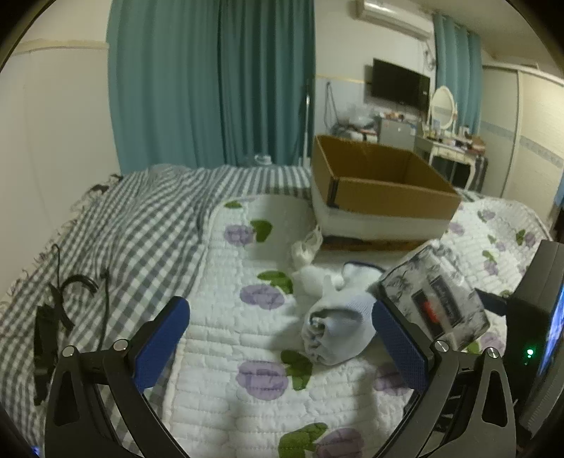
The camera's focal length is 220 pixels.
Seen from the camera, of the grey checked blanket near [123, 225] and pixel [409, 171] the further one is pixel [409, 171].
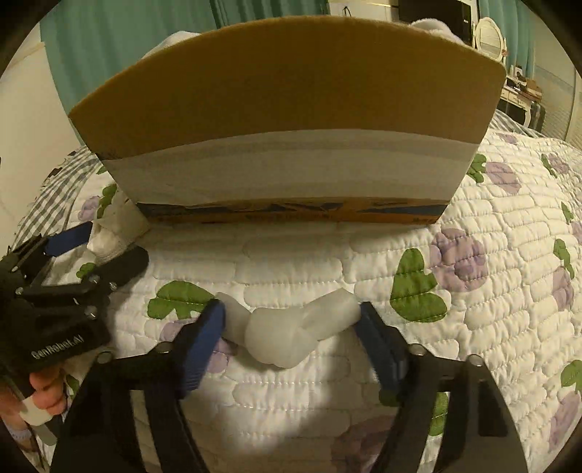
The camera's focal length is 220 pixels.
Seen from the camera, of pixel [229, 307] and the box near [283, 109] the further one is pixel [229, 307].
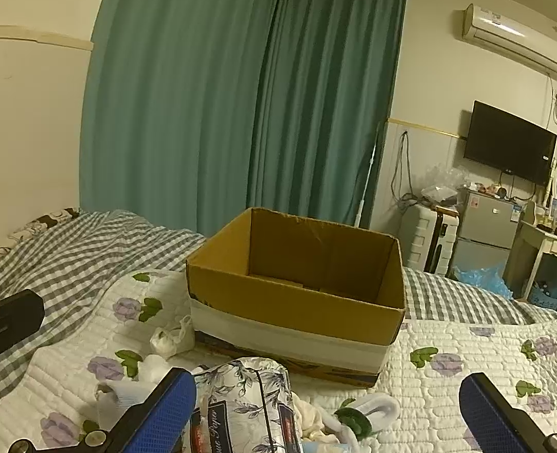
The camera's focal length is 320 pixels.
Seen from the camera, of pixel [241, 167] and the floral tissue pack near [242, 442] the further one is pixel [241, 167].
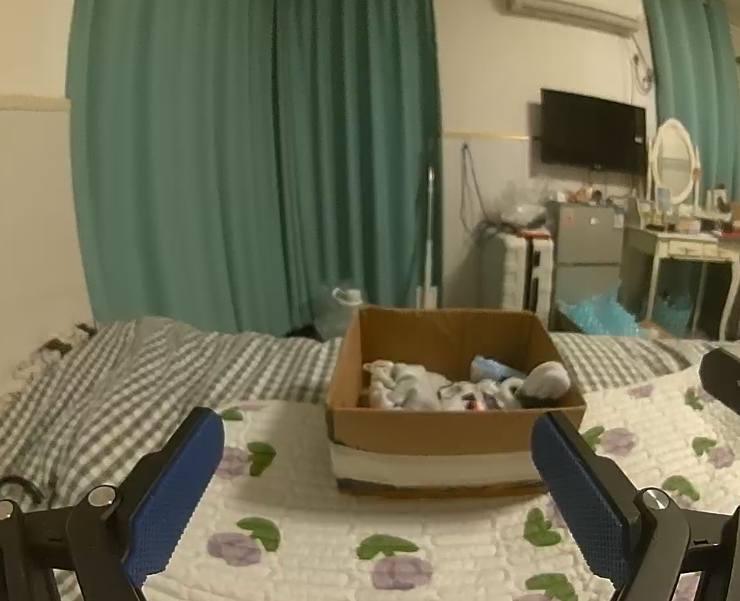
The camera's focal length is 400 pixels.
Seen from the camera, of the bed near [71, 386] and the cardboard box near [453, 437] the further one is the bed.
